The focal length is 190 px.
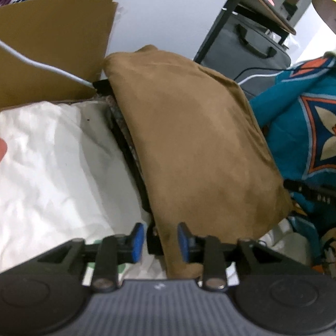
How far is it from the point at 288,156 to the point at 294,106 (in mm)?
99

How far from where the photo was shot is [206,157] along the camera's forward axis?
0.662ft

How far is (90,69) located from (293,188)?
0.40 m

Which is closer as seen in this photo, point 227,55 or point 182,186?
point 182,186

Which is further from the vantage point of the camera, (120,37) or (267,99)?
(267,99)

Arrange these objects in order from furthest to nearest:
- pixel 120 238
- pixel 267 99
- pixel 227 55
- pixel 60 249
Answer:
pixel 227 55
pixel 267 99
pixel 120 238
pixel 60 249

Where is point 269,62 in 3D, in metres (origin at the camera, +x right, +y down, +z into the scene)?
(0.373, -0.394, 0.542)

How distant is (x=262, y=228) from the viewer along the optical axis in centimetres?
22.7

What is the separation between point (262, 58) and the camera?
53.1 cm

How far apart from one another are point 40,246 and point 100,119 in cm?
22.2

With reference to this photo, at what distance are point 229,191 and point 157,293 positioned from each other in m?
0.17

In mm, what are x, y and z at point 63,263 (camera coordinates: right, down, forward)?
(-44, 39, 63)

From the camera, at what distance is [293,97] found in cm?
27.9

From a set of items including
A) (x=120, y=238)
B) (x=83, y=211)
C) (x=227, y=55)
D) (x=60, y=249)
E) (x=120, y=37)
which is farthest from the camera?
(x=227, y=55)

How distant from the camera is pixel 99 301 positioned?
0.04 meters

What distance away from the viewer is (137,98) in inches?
7.86

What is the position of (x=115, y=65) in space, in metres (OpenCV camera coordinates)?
(-0.069, -0.139, 0.221)

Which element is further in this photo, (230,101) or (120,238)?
(230,101)

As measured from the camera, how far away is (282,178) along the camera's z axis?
290 millimetres

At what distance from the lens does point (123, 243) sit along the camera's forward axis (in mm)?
93

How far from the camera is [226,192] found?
199 millimetres

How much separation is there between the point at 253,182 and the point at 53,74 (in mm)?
357

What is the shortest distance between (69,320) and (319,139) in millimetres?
385
